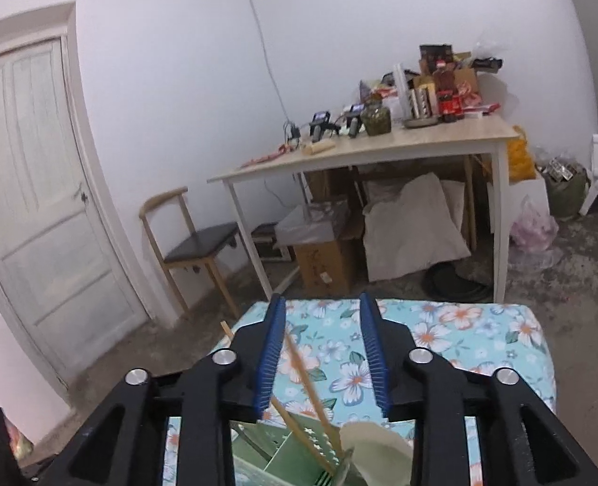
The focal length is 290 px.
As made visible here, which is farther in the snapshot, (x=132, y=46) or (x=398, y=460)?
(x=132, y=46)

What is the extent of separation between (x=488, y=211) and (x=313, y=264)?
100.9 cm

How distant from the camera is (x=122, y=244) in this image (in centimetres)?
144.6

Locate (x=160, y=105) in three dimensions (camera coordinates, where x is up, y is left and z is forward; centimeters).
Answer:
(80.2, 84.4, 145.6)

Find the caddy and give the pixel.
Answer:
(288,464)

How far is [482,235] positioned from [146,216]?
186.7cm

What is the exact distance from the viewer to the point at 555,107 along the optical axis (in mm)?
1161

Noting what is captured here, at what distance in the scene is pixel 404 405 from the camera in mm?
62

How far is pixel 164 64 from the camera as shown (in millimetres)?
1430

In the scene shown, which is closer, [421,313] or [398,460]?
[398,460]

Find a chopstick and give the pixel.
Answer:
[312,398]

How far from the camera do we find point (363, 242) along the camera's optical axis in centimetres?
133.0

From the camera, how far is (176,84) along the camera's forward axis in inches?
59.93

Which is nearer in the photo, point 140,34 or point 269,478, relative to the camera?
point 269,478

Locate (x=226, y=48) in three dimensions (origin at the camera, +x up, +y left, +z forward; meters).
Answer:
(1.464, 0.592, 1.806)

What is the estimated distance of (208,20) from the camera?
5.336ft

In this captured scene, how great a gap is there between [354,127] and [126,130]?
1212 millimetres

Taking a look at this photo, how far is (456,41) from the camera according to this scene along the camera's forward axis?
134.8cm

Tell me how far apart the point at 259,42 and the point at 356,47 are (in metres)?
0.889
